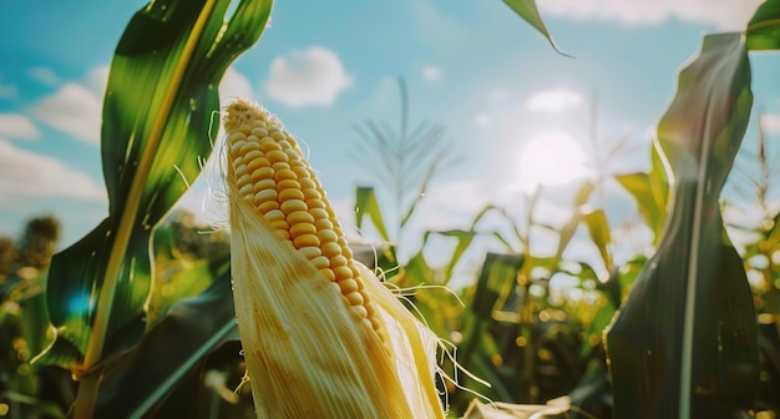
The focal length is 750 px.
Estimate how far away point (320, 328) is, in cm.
31.8
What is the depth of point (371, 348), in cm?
32.1
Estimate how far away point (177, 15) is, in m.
0.421
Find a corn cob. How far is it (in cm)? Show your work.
Location: (293, 202)
Opposite edges: (231, 107), (385, 337)
Span in the image = sqrt((385 - 231)^2 + (337 - 107)^2) = 277 px
Actual span: about 12.5 cm
Distance from the camera = focal length * actual span / span in the image = 750 * 12.5 / 277 = 33.8 cm
